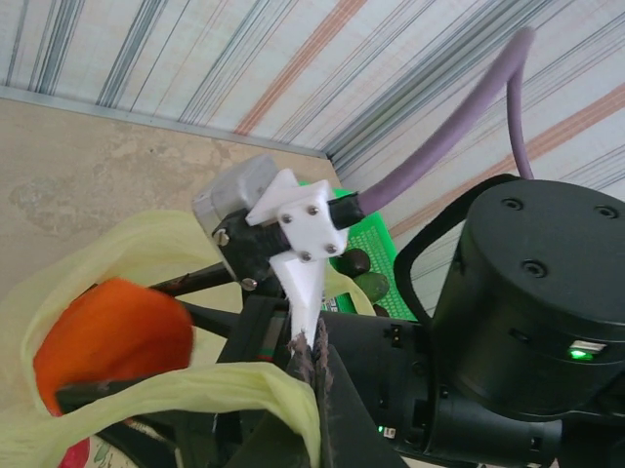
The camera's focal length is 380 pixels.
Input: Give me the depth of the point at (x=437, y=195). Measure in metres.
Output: 0.834 metres
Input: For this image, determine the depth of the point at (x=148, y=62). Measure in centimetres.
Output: 55.8 centimetres
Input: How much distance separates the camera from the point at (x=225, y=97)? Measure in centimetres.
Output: 68.1 centimetres
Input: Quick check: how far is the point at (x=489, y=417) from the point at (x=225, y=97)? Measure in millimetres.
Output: 660 millimetres
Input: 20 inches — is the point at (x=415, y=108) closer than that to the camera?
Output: No
